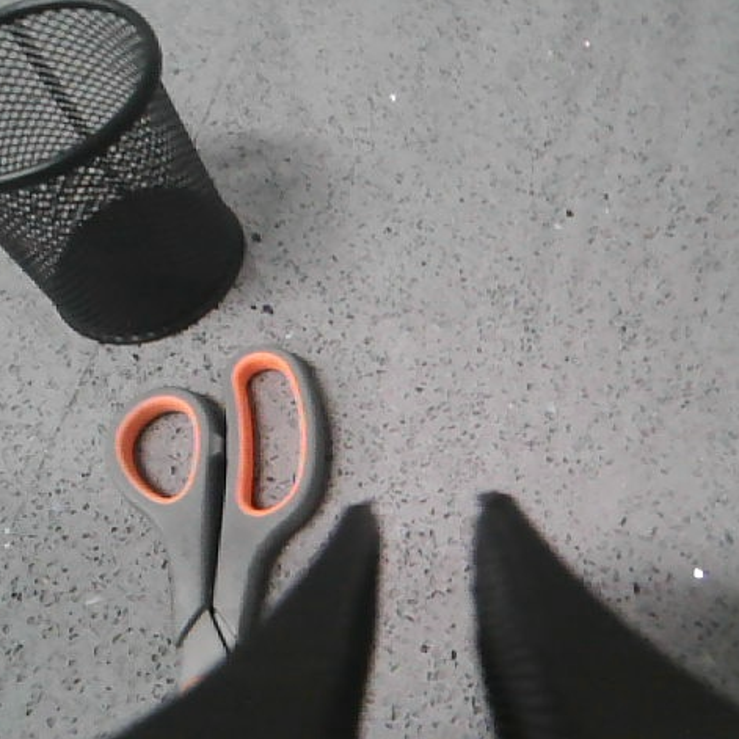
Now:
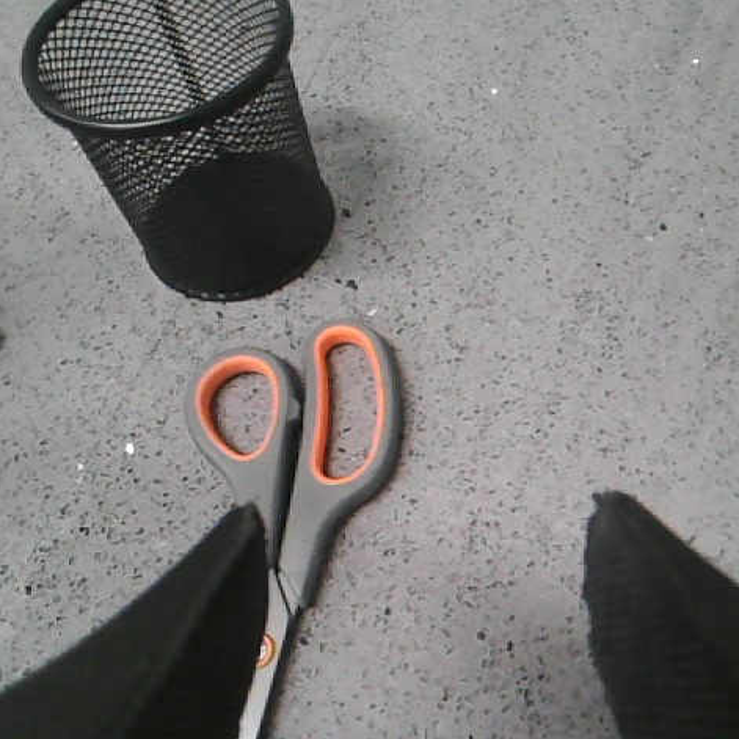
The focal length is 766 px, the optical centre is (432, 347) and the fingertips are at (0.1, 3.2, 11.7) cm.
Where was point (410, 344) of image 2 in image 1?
[331, 362]
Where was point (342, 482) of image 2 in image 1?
[270, 512]
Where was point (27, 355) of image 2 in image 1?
out of view
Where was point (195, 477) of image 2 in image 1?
[124, 527]
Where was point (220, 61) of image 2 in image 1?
[104, 101]
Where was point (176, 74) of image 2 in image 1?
[61, 119]
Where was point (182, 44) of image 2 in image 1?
[62, 89]
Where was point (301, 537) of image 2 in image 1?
[233, 573]
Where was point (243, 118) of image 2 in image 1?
[130, 153]
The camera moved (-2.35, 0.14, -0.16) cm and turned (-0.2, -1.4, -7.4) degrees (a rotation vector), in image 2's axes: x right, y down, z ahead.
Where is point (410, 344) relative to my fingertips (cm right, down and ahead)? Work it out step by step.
Match in image 1: (331, 362)
Lens distortion: small
With the camera's turn undone = (331, 362) rotated by (0.2, 1.4, 7.4) degrees = (349, 347)
Parallax in x = 349 - 410 = -61 px
Pixels from centre = 349 - 432 = -83 px
Depth = (focal length · move right - pixels from centre · move ahead) / parallax = (766 · (-2.35) - (-83) · (-0.16)) / (-61) = (-1800.1 - 13.28) / (-61) = -1813.38 / (-61) = 29.7 cm
Right of the camera = (x - centre x) · depth / focal length = (410 - 432) · 29.7 / 766 = -0.9 cm
Down from the camera = (y - centre y) · depth / focal length = (344 - 347) · 29.7 / 766 = -0.1 cm
Offset = (right, down, depth) - fingertips = (-0.9, -0.1, 29.7) - (0.1, 3.2, 11.7) = (-1.0, -3.3, 18.0) cm
Between the fingers? no
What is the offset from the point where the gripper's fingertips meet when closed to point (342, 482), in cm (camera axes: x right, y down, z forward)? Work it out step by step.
Match in image 1: (270, 512)
Lens distortion: small
With the camera's turn undone = (270, 512) rotated by (0.2, 1.4, 7.4) degrees = (270, 487)
Parallax in x = 270 - 342 = -72 px
Pixels from centre = 270 - 432 = -162 px
Depth = (focal length · move right - pixels from centre · move ahead) / parallax = (766 · (-2.35) - (-162) · (-0.16)) / (-72) = (-1800.1 - 25.92) / (-72) = -1826.02 / (-72) = 25.4 cm
Right of the camera = (x - centre x) · depth / focal length = (342 - 432) · 25.4 / 766 = -3.0 cm
Down from the camera = (y - centre y) · depth / focal length = (482 - 347) · 25.4 / 766 = 4.5 cm
Offset = (right, down, depth) - fingertips = (-3.0, 4.5, 25.4) - (0.1, 3.2, 11.7) = (-3.1, 1.3, 13.7) cm
Between the fingers? no
